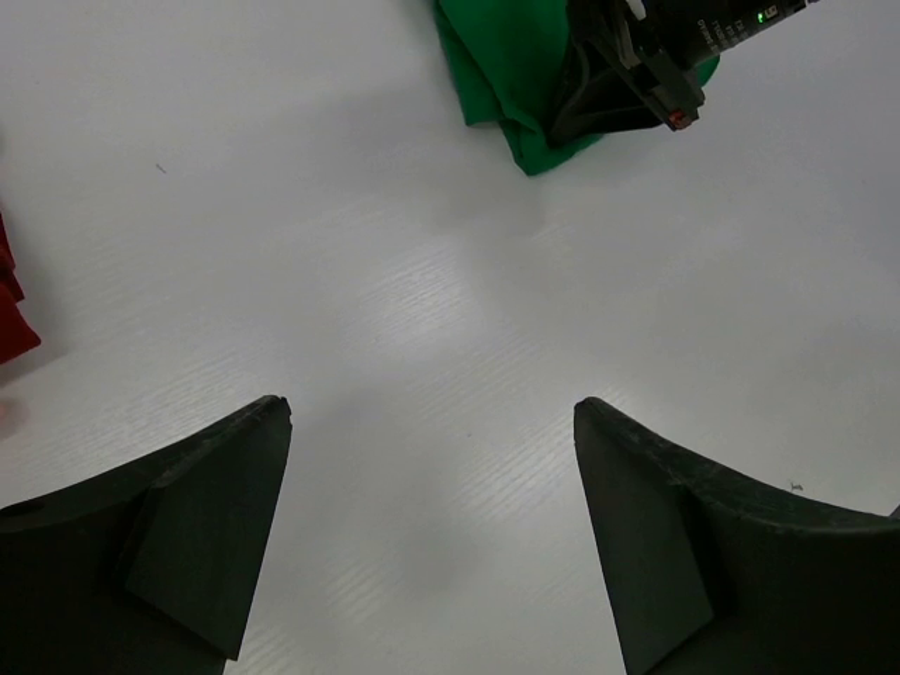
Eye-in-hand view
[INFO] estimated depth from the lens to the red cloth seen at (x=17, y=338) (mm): 235
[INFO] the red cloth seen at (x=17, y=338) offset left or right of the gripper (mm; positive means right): -182
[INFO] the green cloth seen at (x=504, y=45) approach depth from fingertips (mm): 287
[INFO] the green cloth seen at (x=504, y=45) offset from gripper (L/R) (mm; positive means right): 39
